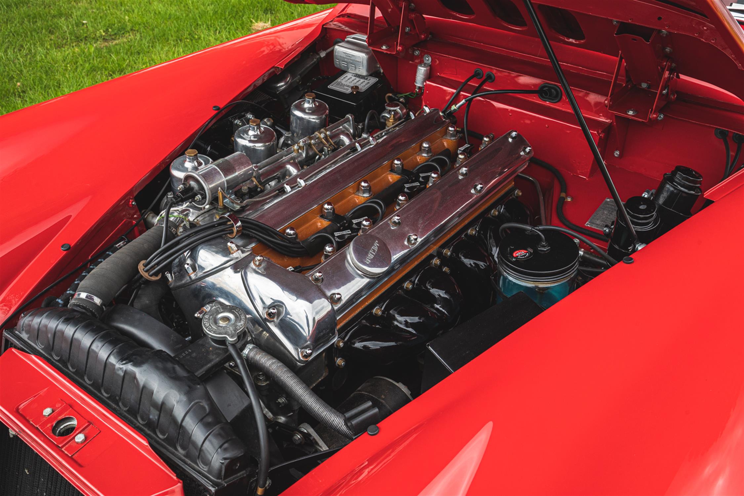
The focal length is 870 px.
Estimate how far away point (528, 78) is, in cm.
179.3
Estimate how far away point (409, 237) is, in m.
1.516
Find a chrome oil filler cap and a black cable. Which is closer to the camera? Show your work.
Chrome oil filler cap: at (370, 255), depth ≈ 145.1 cm
Black cable: at (489, 93), depth ≈ 179.3 cm
Comparison: 145.1 < 179.3
Answer: chrome oil filler cap
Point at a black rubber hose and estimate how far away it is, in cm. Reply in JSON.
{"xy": [298, 391], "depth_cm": 126.9}
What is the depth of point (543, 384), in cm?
120.4
